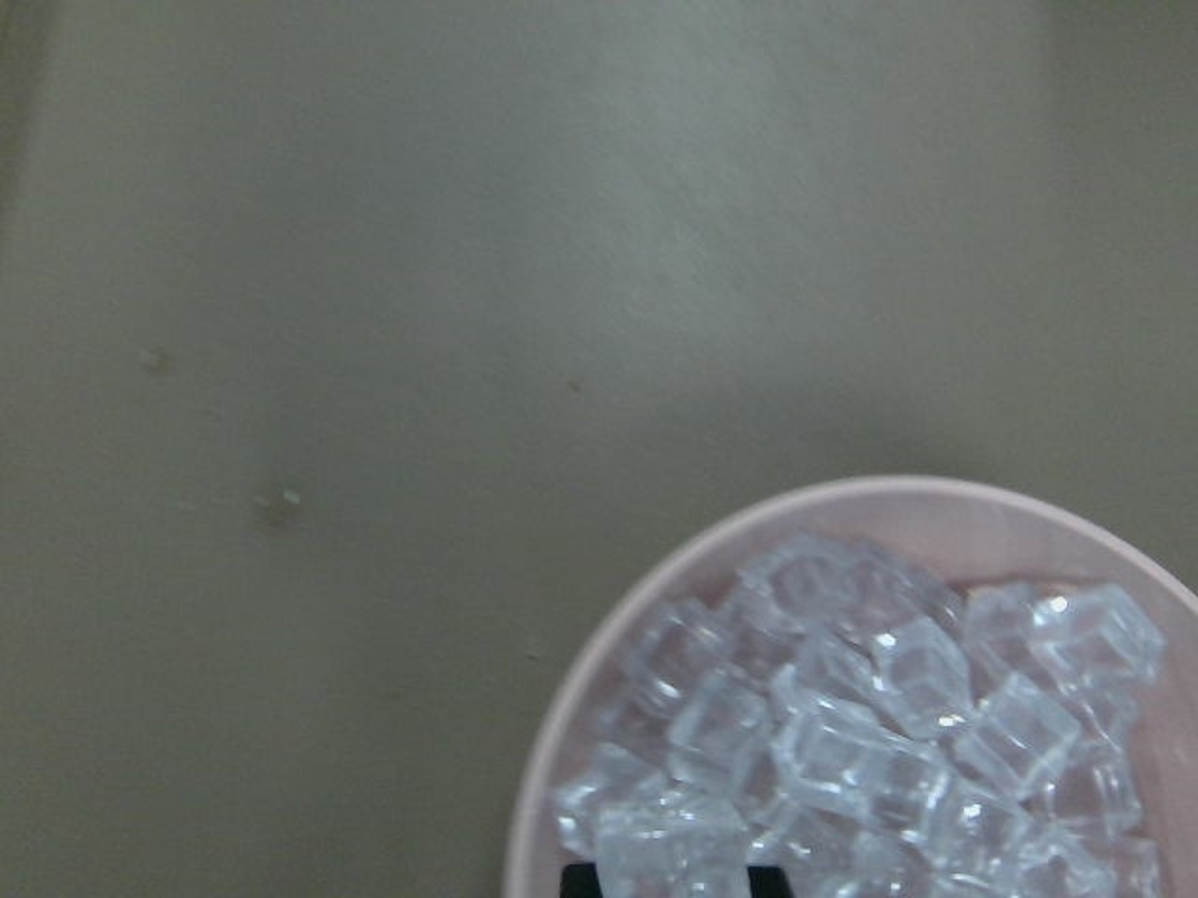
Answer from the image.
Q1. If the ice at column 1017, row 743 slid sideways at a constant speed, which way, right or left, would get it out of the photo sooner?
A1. Right.

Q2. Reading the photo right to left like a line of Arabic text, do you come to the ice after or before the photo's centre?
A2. Before.

